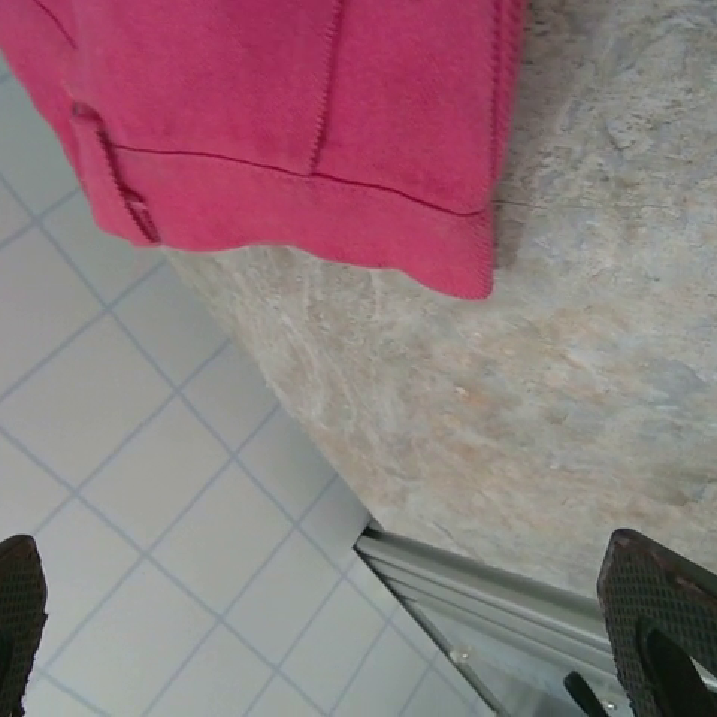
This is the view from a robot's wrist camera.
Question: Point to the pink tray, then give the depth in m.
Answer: not found

